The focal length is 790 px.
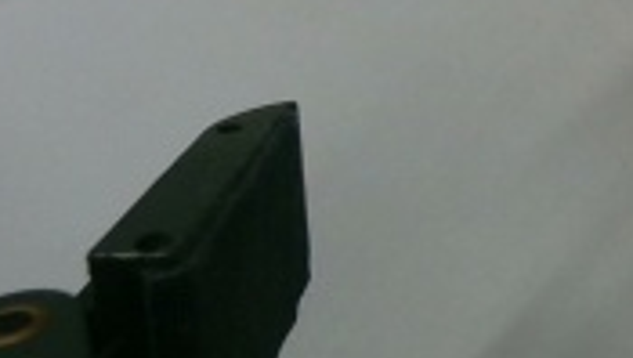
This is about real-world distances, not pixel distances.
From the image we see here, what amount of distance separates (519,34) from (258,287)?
124 mm

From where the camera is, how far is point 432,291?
156mm

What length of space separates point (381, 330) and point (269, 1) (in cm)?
10.0

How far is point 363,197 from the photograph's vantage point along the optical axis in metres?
0.173

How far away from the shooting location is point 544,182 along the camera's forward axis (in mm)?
162

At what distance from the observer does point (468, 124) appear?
0.176 metres

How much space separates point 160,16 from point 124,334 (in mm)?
160

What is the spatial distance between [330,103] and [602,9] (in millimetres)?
71

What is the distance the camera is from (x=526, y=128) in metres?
0.171

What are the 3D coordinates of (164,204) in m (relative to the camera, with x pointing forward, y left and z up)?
(0.080, 0.014, -0.002)

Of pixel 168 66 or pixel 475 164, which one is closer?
pixel 475 164

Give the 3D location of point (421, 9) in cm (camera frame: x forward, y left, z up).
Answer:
(20.0, -2.7, 4.4)

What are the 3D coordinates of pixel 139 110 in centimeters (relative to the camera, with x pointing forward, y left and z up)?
(20.3, 4.1, 1.7)

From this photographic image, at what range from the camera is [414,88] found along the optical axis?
0.185 metres

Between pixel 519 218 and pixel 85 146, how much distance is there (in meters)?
0.104

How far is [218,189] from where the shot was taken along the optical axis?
81 millimetres

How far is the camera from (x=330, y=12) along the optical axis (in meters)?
0.207

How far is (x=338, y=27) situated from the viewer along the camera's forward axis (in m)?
0.203

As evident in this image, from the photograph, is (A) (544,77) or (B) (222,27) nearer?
(A) (544,77)

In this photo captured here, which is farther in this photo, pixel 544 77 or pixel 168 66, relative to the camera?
pixel 168 66

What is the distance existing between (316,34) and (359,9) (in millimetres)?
13
